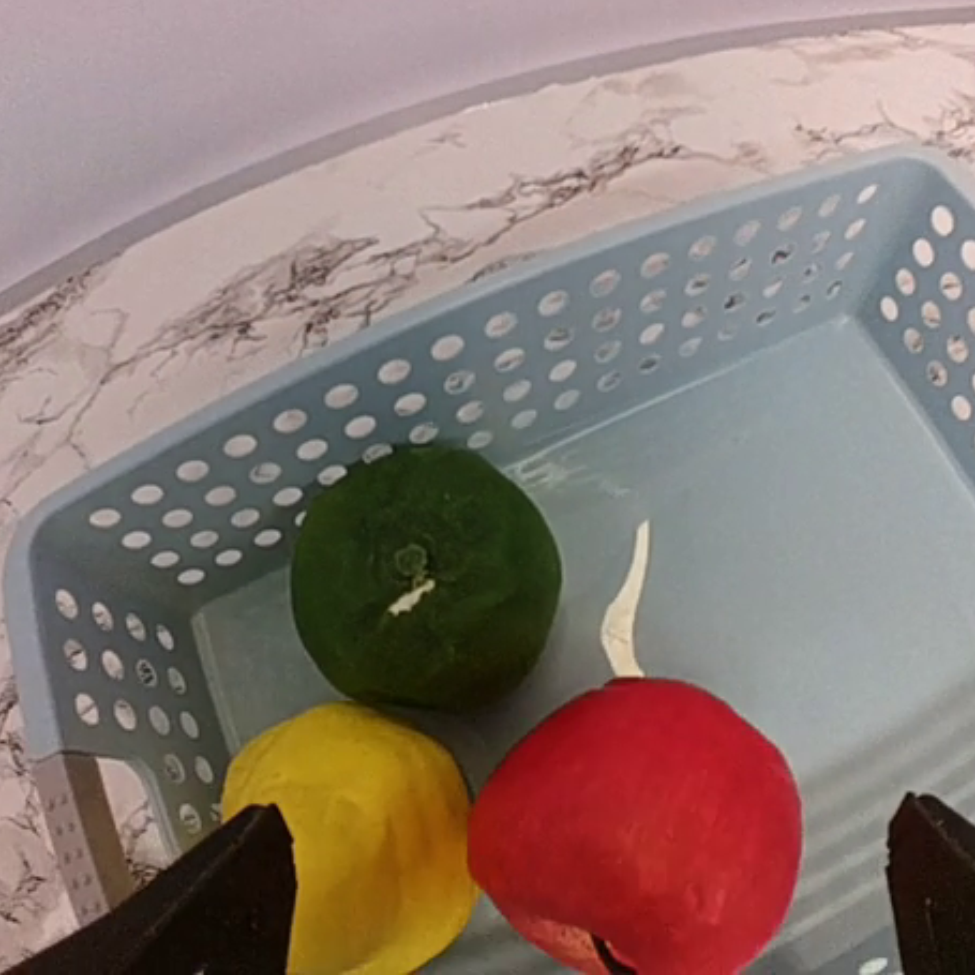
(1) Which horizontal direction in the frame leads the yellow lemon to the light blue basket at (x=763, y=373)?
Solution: Right.
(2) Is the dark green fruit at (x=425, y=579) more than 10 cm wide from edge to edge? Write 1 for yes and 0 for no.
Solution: 0
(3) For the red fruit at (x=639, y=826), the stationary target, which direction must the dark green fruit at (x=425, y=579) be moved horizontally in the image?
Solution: Right.
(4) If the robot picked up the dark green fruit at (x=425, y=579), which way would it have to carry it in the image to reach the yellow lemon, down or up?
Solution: Down.
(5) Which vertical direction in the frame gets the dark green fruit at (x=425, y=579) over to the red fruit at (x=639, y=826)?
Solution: Down.
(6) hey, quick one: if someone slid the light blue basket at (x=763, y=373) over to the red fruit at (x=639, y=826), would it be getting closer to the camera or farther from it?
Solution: Closer.
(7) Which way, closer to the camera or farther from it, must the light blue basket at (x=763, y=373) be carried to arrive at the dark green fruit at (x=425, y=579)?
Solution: Closer.
